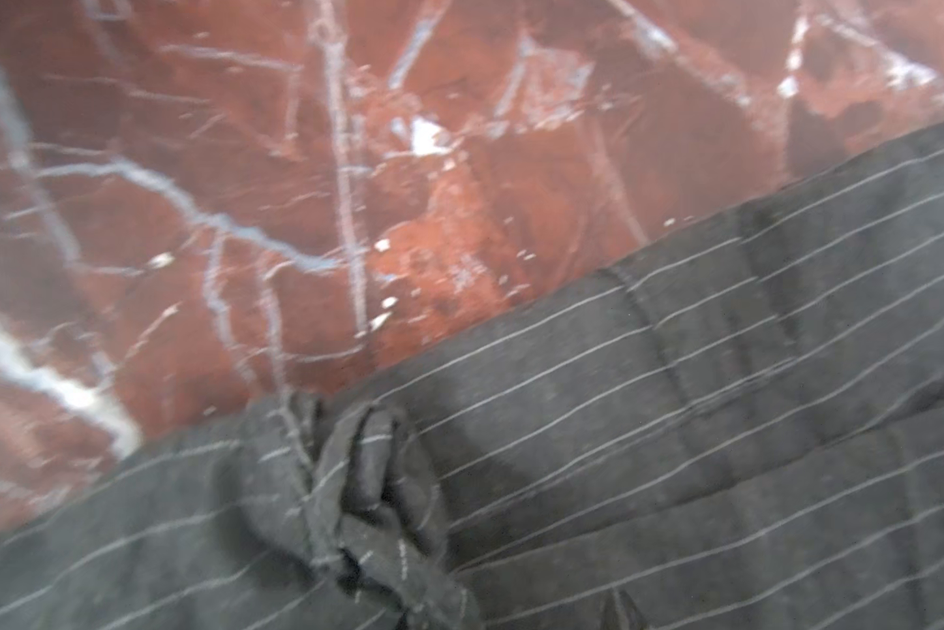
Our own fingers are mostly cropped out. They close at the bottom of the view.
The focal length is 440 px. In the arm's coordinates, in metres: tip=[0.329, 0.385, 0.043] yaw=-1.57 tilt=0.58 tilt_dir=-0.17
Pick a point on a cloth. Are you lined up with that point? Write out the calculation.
Cloth: pixel (817, 428)
Spot straight below the gripper: (506, 590)
Gap right in the image ≈ 0.089 m
Gap up in the image ≈ 0.035 m
Image right, in the arm's axes = (cos(yaw), sin(yaw)) = (cos(-1.57), sin(-1.57)) = (0.001, -1.000)
Image up, in the arm's axes = (-sin(yaw), cos(yaw)) = (1.000, 0.001)
Move = gap right × image right + gap up × image up = 0.089 × (0.001, -1.000) + 0.035 × (1.000, 0.001) = (0.035, -0.089) m
Target = tip + move = (0.329, 0.385) + (0.035, -0.089) = (0.364, 0.296) m
Length of the move = √(0.035² + (-0.089)²) = 0.096 m
Lined up (within 0.02 m)? 0.096 ≥ 0.02, so no
